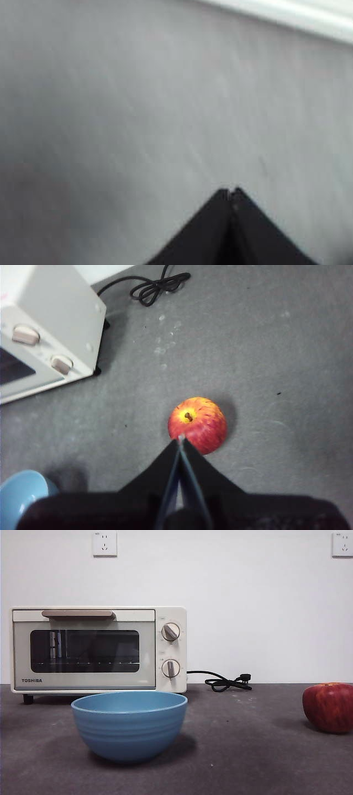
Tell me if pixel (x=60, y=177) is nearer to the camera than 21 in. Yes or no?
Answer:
Yes.
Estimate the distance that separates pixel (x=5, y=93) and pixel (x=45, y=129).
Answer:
1.2 in.
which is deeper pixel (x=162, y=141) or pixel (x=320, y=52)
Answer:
Pixel (x=320, y=52).
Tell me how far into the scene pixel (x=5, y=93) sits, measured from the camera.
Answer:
12.2 in.
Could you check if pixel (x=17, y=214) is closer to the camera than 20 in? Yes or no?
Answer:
Yes.
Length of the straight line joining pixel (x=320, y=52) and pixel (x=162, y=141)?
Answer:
6.5 in.
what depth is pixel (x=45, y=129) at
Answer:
12.2 in.
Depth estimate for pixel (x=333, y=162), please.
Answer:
14.8 in.
